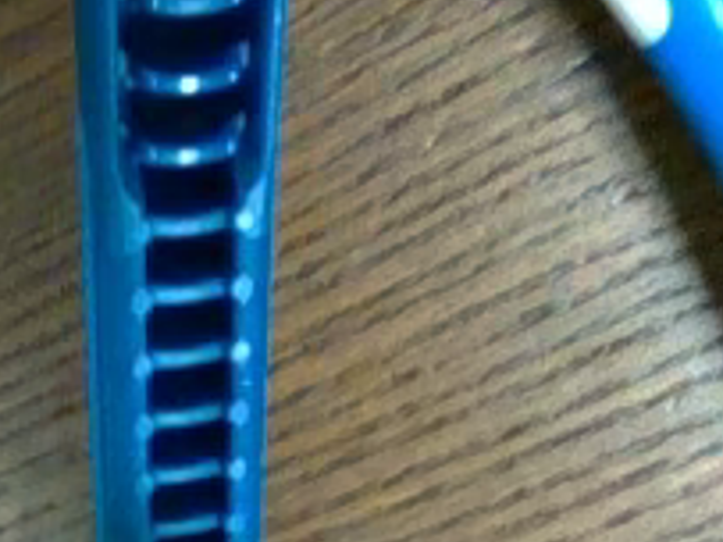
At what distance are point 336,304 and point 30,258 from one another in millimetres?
22

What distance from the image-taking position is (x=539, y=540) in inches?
3.68

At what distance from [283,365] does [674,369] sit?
0.028m

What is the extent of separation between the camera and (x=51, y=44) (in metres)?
0.072

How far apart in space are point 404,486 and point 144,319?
1.15 inches

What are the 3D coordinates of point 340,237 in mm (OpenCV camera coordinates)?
(-2, -2, 80)

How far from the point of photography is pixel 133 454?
74 millimetres

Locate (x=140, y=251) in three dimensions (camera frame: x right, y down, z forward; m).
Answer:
(-0.013, -0.001, 0.068)

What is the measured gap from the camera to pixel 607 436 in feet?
0.295

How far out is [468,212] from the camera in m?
0.081

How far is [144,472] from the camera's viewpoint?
0.245 feet

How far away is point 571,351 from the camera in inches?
3.40

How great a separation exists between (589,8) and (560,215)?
0.045ft

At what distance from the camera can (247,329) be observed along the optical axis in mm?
73

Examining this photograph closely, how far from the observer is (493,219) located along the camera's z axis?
0.266 feet

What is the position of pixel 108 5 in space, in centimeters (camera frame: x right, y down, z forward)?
(-1.4, -1.4, 6.1)

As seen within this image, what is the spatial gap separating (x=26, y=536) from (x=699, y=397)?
2.03 inches
